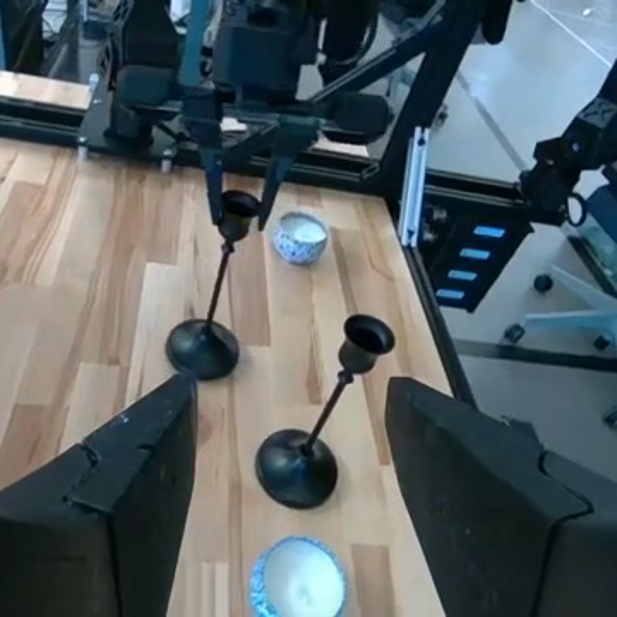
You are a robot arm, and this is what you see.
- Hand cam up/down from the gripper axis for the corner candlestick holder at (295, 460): down
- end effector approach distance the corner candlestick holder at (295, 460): 28.0 cm
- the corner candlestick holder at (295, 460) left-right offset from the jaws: 3.0 cm right
